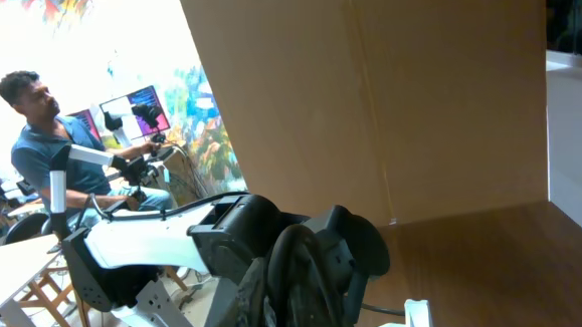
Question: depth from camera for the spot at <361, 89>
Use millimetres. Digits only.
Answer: 833

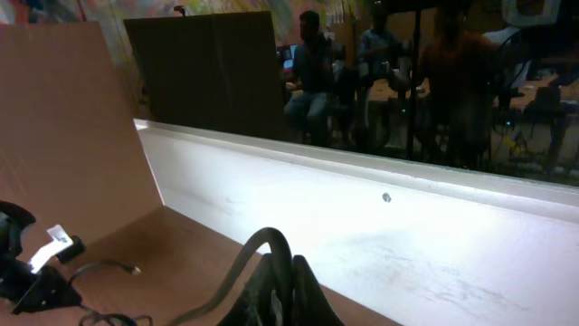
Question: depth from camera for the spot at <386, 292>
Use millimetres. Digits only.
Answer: 676

